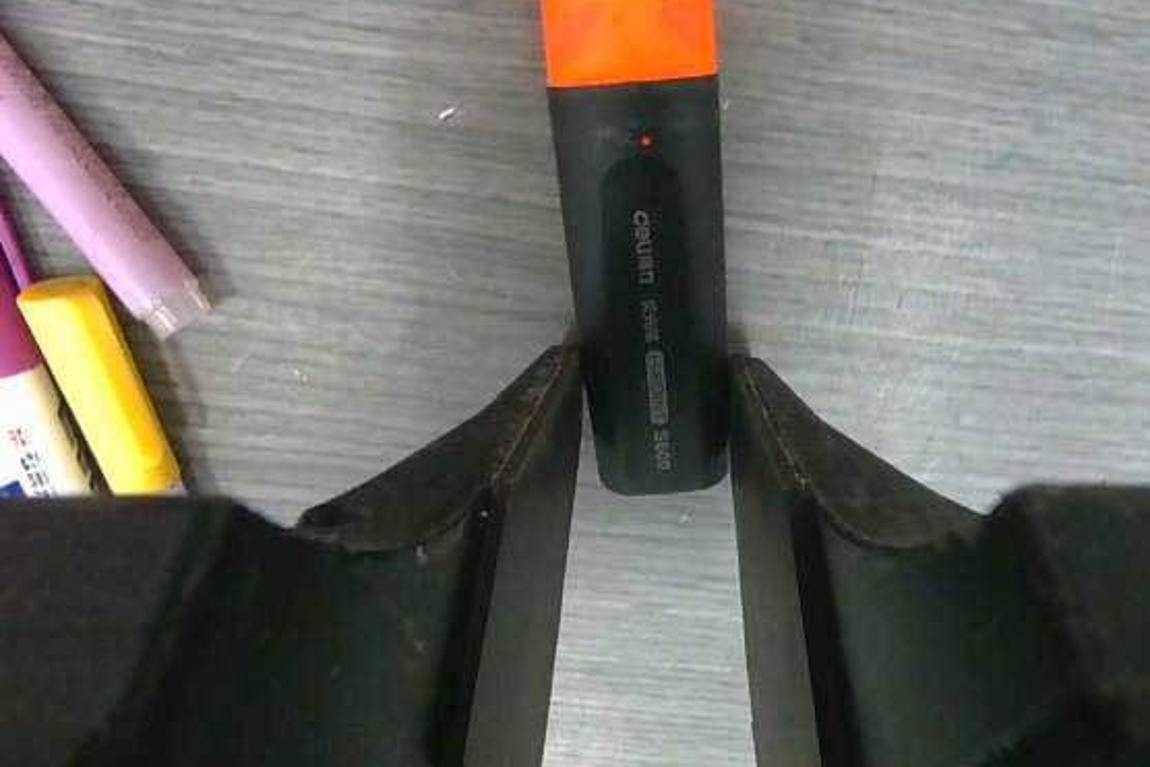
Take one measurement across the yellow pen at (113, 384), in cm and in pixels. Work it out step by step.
Physical size ≈ 1.3 cm
Opposite edges: (70, 406), (137, 373)
Size in pixels = √((137 − 70)² + (406 − 373)²) = 75 px
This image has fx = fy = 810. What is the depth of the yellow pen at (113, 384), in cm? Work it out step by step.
Distance = focal length × physical size / size in pixels = 810 × 1.3 / 75 = 14.0 cm
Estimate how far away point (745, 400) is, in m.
0.120
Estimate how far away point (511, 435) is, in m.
0.101
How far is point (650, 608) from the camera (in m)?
0.165
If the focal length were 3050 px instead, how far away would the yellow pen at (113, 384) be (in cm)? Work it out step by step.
Distance = focal length × physical size / size in pixels = 3050 × 1.3 / 75 = 52.9 cm
